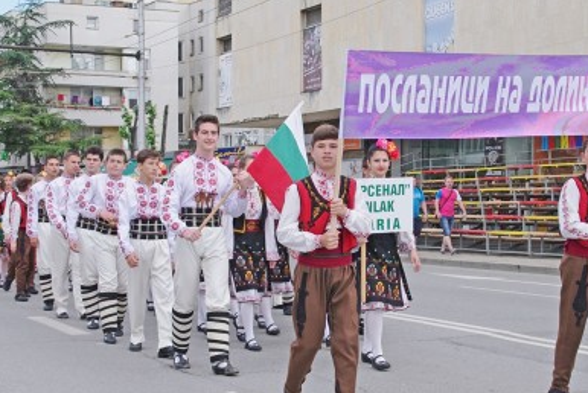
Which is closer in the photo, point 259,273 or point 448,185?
point 259,273

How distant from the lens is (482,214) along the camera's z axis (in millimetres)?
27121

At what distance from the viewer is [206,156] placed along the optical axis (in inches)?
365

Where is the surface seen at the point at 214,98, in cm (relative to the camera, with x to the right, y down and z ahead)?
(-494, -607, 6948)

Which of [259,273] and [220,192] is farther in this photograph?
[259,273]

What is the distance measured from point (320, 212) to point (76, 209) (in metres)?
5.55

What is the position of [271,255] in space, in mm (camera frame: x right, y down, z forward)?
(-223, 592, 11363)

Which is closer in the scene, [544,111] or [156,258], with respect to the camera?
[156,258]

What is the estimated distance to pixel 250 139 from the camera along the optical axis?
53119mm

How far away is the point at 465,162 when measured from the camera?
33.6m

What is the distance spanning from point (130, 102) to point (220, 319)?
65.8 meters

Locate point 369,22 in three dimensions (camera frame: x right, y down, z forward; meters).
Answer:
(2.46, -5.70, 36.83)

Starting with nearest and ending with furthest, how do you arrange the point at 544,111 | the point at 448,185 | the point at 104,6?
the point at 544,111 → the point at 448,185 → the point at 104,6

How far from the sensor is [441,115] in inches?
672

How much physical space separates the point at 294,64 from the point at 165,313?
32237mm

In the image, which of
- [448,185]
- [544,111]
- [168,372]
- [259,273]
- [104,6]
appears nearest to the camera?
[168,372]

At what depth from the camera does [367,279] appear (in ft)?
31.7

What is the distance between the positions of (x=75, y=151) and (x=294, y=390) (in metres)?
7.33

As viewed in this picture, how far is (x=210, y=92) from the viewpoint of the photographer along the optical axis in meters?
69.9

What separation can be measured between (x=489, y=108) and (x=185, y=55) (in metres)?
57.3

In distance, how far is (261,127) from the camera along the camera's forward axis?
47.3 metres

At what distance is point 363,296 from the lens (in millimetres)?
9339

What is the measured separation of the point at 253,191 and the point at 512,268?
13.0 m
